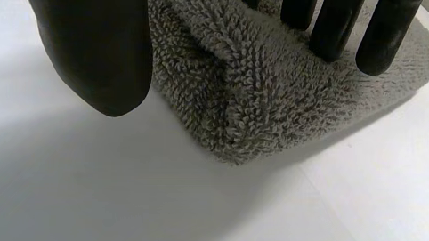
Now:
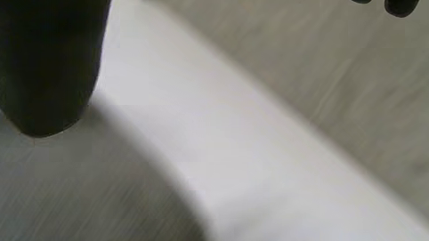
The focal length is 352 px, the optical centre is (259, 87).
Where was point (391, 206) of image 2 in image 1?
out of view
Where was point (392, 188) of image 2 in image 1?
out of view
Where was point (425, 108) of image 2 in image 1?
out of view
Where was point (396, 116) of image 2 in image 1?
out of view
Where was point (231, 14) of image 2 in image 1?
out of view
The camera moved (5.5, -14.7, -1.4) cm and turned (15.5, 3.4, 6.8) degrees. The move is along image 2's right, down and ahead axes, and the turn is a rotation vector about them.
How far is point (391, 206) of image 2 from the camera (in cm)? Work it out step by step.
Same point in image 1: out of view, so can't triangulate
Depth ≈ 57.6 cm
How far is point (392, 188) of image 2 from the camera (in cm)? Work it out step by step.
Same point in image 1: out of view, so can't triangulate
Depth ≈ 61.9 cm
